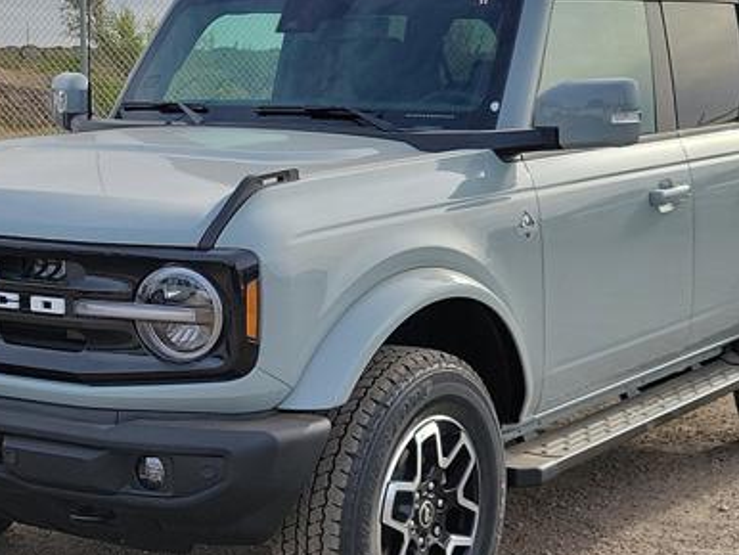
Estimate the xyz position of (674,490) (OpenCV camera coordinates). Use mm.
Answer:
(1205, 844, 5943)

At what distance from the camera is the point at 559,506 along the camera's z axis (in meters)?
5.70

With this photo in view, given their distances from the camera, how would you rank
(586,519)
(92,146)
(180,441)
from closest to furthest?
(180,441) < (92,146) < (586,519)

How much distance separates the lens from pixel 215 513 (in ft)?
11.7

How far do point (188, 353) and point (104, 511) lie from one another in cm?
46

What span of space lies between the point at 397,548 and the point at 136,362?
0.95m

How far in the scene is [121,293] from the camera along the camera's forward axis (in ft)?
11.8

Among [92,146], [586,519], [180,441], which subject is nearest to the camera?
[180,441]

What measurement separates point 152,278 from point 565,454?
170cm

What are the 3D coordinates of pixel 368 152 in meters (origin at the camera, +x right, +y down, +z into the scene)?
(0.00, -0.37, 4.44)

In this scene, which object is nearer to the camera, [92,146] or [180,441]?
[180,441]

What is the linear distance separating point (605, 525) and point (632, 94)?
69.5 inches

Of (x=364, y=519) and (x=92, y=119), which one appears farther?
(x=92, y=119)

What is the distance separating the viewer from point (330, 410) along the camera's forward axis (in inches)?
149

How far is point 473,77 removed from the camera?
4.86 metres

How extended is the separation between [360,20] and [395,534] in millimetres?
1921

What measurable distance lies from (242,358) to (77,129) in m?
2.25

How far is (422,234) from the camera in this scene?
161 inches

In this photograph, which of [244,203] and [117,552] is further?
[117,552]

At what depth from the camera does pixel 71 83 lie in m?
5.83

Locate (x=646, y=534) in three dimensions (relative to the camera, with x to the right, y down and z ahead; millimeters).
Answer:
(991, 923, 5386)

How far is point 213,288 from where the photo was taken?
3526mm

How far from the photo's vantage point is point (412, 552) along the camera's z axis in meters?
4.13
